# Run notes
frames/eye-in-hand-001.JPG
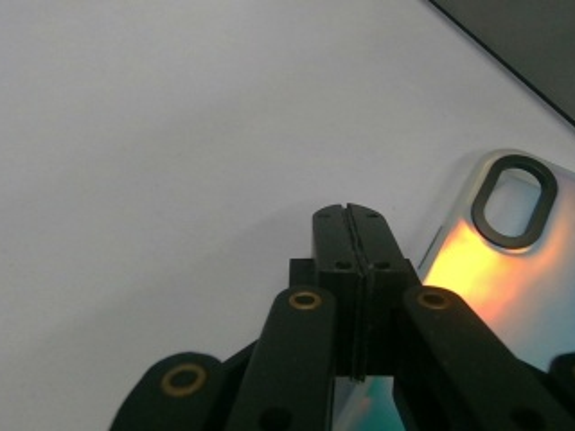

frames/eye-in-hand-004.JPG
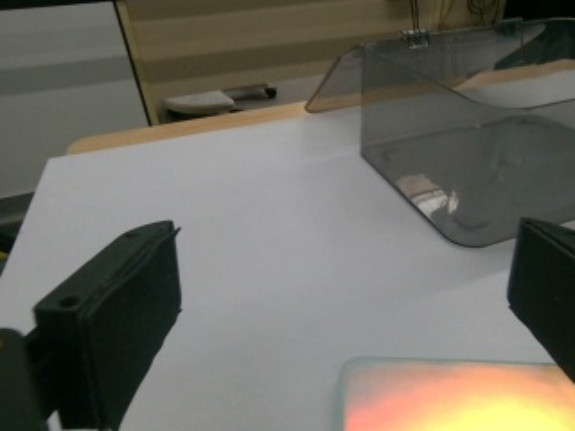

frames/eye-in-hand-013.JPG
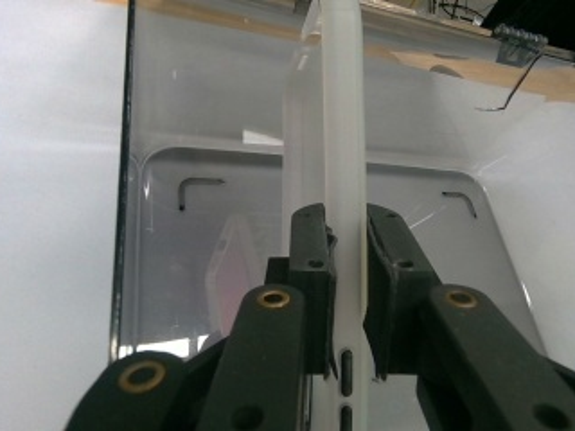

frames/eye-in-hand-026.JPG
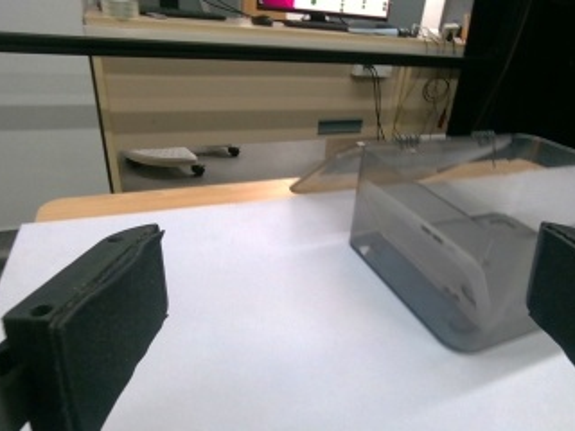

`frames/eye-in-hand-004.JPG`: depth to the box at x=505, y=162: 0.218 metres
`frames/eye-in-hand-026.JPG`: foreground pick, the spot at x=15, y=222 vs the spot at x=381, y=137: the spot at x=15, y=222
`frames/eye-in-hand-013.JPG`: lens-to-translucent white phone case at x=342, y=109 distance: 0.097 metres
